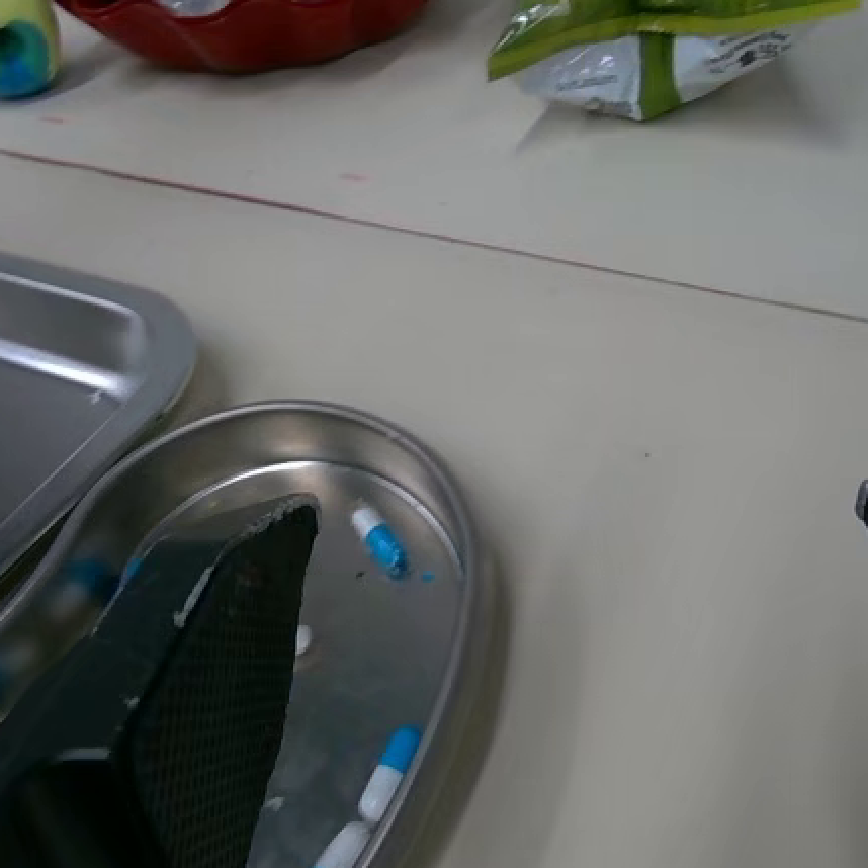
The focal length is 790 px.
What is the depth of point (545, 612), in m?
0.189
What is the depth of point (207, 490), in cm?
22.0
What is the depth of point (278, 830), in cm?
16.3
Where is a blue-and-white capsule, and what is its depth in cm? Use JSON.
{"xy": [379, 537], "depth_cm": 20.4}
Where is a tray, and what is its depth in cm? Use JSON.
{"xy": [397, 654], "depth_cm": 18.6}
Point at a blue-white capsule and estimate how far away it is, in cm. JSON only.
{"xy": [397, 755], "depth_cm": 16.6}
